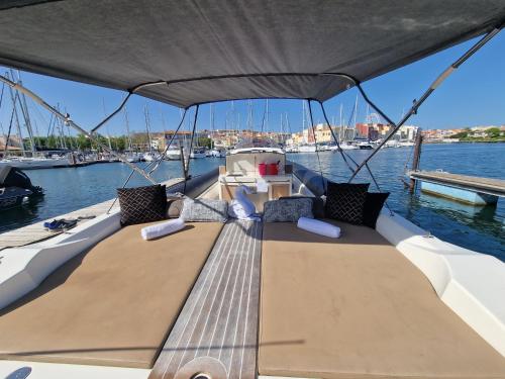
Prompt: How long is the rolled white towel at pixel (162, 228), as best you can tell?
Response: 1.3 ft

